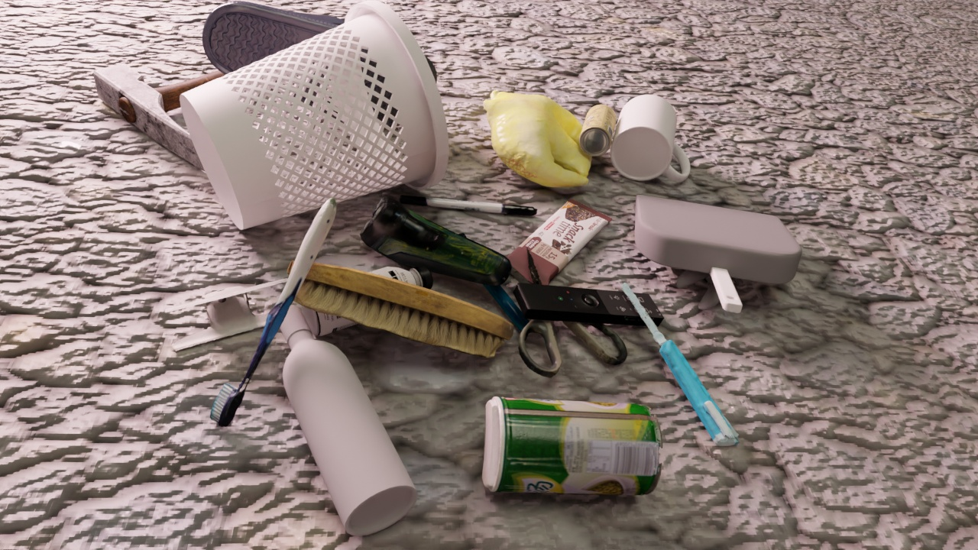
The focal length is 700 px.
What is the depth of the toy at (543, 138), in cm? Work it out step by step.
Opposite edges: (490, 94), (587, 182)
Physical size parallel to the image plane ≈ 15.9 cm
Size in pixels = √((587 − 490)² + (182 − 94)²) = 131 px
Depth = focal length × physical size ÷ size in pixels = 700 × 15.9 ÷ 131 = 85.0 cm
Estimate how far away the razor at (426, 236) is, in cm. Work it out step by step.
Opposite edges: (373, 215), (503, 283)
Physical size parallel to the image plane ≈ 13.8 cm
Size in pixels = √((503 − 373)² + (283 − 215)²) = 147 px
Depth = focal length × physical size ÷ size in pixels = 700 × 13.8 ÷ 147 = 65.7 cm
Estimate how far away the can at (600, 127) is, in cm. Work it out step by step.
Opposite edges: (605, 105), (590, 156)
Physical size parallel to the image plane ≈ 6.5 cm
Size in pixels = √((605 − 590)² + (156 − 105)²) = 53 px
Depth = focal length × physical size ÷ size in pixels = 700 × 6.5 ÷ 53 = 85.8 cm
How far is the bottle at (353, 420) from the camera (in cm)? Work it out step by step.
Opposite edges: (291, 306), (388, 526)
Physical size parallel to the image plane ≈ 17.8 cm
Size in pixels = √((388 − 291)² + (526 − 306)²) = 240 px
Depth = focal length × physical size ÷ size in pixels = 700 × 17.8 ÷ 240 = 51.9 cm
